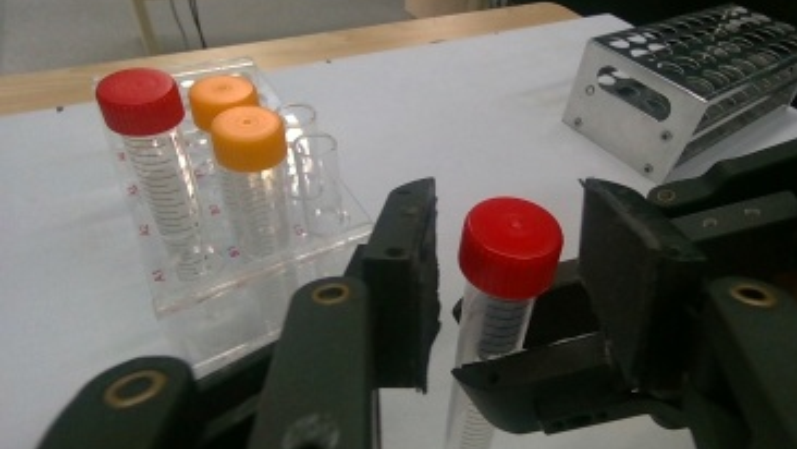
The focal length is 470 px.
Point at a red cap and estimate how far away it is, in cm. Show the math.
Location: (510, 234)
Opposite edges: (463, 238), (559, 259)
Span in the image = sqrt((559 - 463)**2 + (259 - 238)**2) = 98 px
Real span ~ 2.0 cm
Distance from the camera = focal length * real span / span in the image = 470 * 2.0 / 98 = 9.6 cm
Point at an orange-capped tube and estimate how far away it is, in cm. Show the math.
Location: (218, 92)
Opposite edges: (191, 112), (249, 81)
Span in the image = sqrt((249 - 191)**2 + (112 - 81)**2) = 66 px
Real span ~ 2.0 cm
Distance from the camera = focal length * real span / span in the image = 470 * 2.0 / 66 = 14.2 cm
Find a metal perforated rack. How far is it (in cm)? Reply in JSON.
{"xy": [680, 77], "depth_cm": 32.8}
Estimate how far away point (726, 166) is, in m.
0.125
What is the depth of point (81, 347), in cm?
20.7
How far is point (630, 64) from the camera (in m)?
0.340
